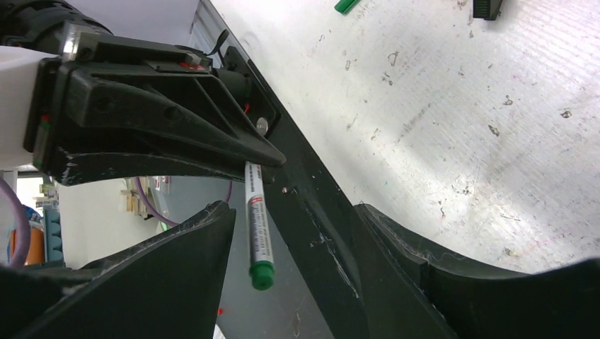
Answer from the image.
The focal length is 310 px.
Which way should I jog the tool to line it up with the marker at x=261, y=251, left or right?
Options: left | right
Answer:
left
